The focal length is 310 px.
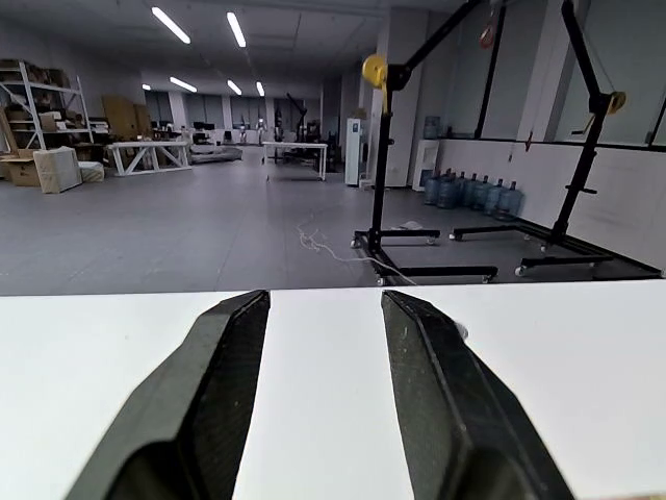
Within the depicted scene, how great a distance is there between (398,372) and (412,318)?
0.019 meters

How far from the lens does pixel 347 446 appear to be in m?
0.276

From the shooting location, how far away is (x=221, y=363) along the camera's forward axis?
64 millimetres

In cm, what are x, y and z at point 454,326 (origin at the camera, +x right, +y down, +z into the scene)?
(2.8, 1.2, 7.2)

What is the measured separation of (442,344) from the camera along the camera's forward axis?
67 mm

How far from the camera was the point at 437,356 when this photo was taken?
6.4 centimetres

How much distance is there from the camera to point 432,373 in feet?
0.205

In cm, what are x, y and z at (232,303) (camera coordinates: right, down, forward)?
(-2.6, 0.8, 8.1)

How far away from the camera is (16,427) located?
27.6 centimetres

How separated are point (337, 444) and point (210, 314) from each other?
0.811 feet

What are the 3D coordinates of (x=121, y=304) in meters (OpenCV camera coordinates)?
(-0.313, 0.047, 0.469)

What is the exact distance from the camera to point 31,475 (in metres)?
0.239

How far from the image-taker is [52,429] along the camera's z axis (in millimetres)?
277

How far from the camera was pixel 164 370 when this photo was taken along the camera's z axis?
0.199 ft
